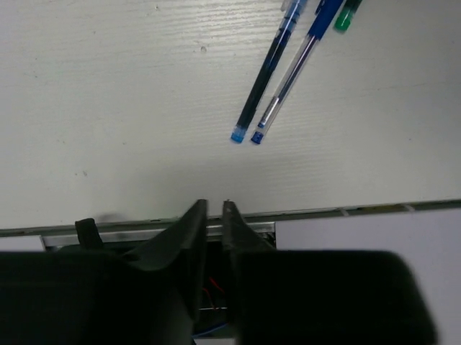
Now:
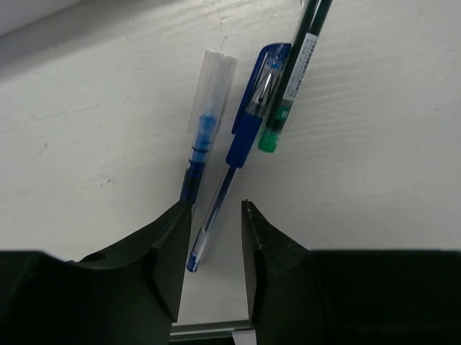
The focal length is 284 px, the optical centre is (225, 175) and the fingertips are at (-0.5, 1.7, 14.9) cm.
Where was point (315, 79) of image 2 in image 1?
out of view
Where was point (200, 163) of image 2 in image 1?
[289, 32]
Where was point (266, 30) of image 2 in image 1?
out of view
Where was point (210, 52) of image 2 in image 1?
out of view
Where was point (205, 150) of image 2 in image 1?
[295, 20]
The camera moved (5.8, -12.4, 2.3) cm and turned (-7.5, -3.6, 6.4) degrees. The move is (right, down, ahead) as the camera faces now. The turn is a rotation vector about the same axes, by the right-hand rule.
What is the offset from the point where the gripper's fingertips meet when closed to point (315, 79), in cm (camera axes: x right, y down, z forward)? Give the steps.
In image 1: out of view, so can't triangulate
Estimated depth ≈ 13.8 cm
Right of the camera = (x - centre x) · depth / focal length = (315 - 225) · 13.8 / 284 = 4.4 cm
Down from the camera = (y - centre y) · depth / focal length = (79 - 175) · 13.8 / 284 = -4.7 cm
Offset = (right, down, depth) - fingertips = (4.4, -4.7, 13.8) - (-0.5, 1.7, 14.9) = (4.9, -6.4, -1.1) cm
Would closing now pinch that exact spot? no
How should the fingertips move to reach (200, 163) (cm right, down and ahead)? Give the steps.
In image 1: (289, 32)
Lens distortion: small
Without the rotation = (289, 32) rotated by (7.5, 3.6, -6.4) degrees = (294, -29)
Shift in y = -29 - 163 = -192 px
Pixels from centre = -29 - 175 = -204 px
Depth = (focal length · move down - pixels from centre · move ahead) / shift = (284 · (-12.4) - (-204) · 2.3) / (-192) = (-3521.6 - (-469.2)) / (-192) = -3052.4 / (-192) = 15.9 cm
Right of the camera = (x - centre x) · depth / focal length = (200 - 225) · 15.9 / 284 = -1.4 cm
Down from the camera = (y - centre y) · depth / focal length = (163 - 175) · 15.9 / 284 = -0.7 cm
Offset = (right, down, depth) - fingertips = (-1.4, -0.7, 15.9) - (-0.5, 1.7, 14.9) = (-0.9, -2.4, 1.0) cm
Would closing now pinch that exact spot? no
